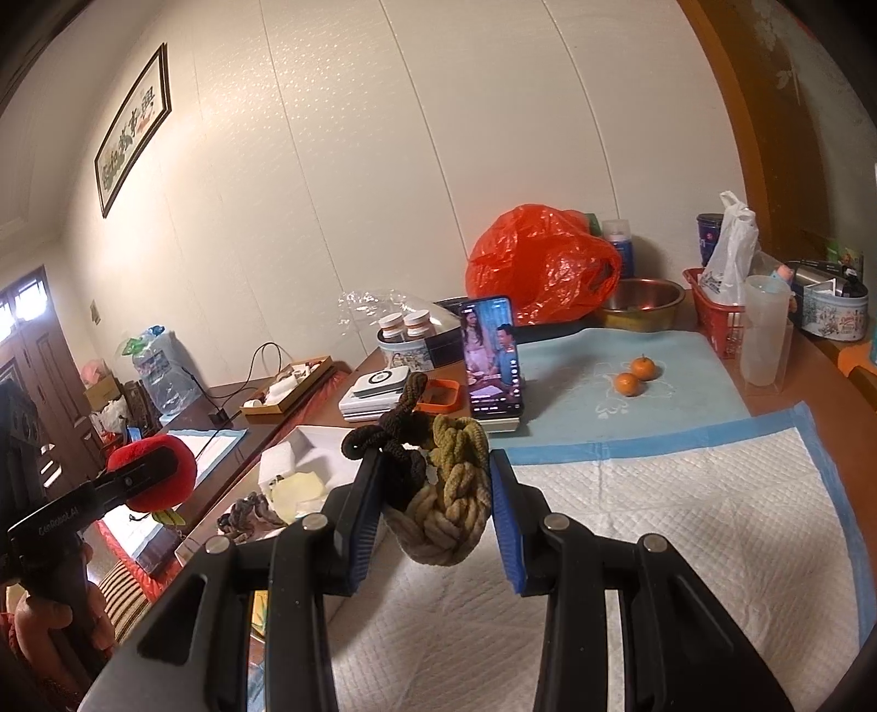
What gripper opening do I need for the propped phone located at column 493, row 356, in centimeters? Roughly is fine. 7cm
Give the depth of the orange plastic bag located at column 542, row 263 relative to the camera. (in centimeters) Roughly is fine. Approximately 56cm.
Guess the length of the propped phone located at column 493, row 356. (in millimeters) It comes to about 167mm.
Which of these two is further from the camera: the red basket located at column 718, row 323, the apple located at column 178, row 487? The red basket, I'd say.
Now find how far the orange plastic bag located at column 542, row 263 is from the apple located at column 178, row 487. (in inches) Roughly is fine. My estimate is 23in.
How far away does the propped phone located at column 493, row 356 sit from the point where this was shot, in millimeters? That's 443mm.
